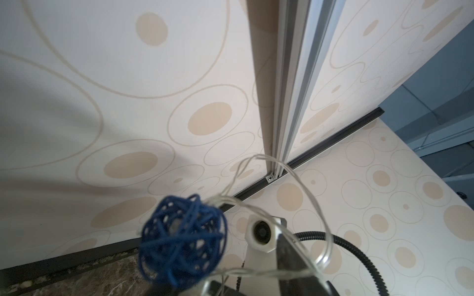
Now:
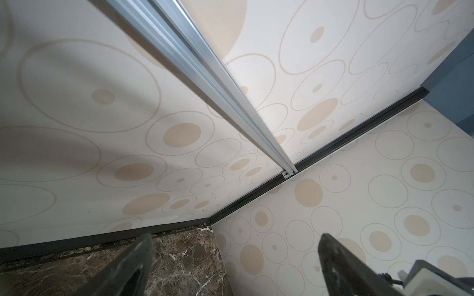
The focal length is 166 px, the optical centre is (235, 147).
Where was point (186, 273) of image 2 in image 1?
out of view
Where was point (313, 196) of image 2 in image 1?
[294, 200]
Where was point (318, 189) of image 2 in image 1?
[299, 193]
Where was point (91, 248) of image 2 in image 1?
[32, 282]
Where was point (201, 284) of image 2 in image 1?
out of view
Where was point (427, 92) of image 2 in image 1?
[383, 111]
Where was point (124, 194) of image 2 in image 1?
[104, 198]
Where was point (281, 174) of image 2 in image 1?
[265, 178]
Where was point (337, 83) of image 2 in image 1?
[348, 88]
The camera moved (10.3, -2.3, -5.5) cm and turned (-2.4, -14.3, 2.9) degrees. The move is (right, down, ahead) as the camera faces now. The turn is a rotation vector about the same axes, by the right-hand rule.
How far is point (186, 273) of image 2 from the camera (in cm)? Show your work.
Same point in image 1: out of view, so can't triangulate
Estimated depth ≈ 50.8 cm
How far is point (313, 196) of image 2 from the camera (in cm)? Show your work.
Same point in image 1: (294, 200)
Lens distortion: small
Corrected for the turn = (294, 200) rotated by (2.4, 14.3, -2.9) degrees = (348, 194)
Disparity in x = 348 − 313 = 35 px
Pixels from centre = 348 − 235 = 113 px
Depth = (focal length × move right − pixels from centre × move ahead) ÷ disparity = (166 × 10.3 − 113 × (-5.5)) ÷ 35 = (1709.8 − (-621.5)) ÷ 35 = 2331.3 ÷ 35 = 66.6 cm
